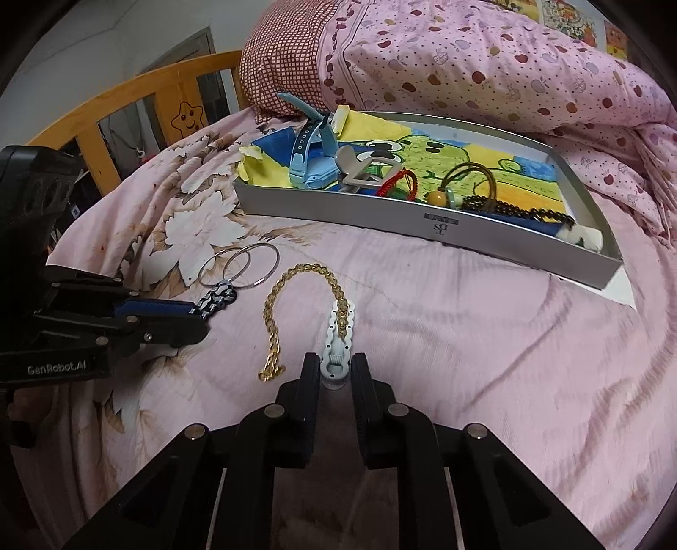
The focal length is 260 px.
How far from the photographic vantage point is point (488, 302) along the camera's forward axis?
139 millimetres

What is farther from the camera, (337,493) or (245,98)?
(245,98)

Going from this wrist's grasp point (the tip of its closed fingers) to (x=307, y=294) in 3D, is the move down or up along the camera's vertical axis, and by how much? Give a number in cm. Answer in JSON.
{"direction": "up", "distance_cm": 3.7}

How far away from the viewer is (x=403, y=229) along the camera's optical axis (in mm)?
180

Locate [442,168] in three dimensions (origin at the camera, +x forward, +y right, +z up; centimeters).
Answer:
(24.9, 12.2, 14.2)

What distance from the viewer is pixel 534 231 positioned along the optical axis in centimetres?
12.8

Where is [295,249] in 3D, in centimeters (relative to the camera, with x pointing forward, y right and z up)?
(18.6, -2.8, 3.3)

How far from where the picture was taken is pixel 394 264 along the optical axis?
0.547ft

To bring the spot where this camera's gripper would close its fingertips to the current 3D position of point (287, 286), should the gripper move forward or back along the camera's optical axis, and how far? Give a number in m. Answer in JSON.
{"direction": "forward", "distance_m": 0.036}

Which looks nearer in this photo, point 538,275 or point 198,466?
point 198,466

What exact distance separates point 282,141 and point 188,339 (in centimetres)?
24.2

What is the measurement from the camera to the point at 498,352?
119 mm

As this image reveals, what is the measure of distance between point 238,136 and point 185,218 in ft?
0.847

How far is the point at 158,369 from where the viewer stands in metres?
0.128

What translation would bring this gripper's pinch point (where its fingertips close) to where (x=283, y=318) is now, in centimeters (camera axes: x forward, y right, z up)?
(2.0, -3.1, 2.3)

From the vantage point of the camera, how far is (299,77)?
0.334 meters

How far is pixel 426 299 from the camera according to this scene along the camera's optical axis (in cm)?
14.6

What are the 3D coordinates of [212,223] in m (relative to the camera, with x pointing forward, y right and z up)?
(0.227, -0.119, 0.070)

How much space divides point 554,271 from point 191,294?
27.2 centimetres

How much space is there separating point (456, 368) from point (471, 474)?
7.2 cm

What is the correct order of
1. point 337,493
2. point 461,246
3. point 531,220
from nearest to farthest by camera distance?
point 337,493
point 531,220
point 461,246

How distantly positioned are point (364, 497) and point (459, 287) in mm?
128

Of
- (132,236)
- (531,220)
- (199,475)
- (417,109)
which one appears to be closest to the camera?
(199,475)

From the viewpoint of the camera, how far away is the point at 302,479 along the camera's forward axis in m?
0.093

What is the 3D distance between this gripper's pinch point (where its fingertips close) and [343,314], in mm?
31

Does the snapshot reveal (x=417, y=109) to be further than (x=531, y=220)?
Yes
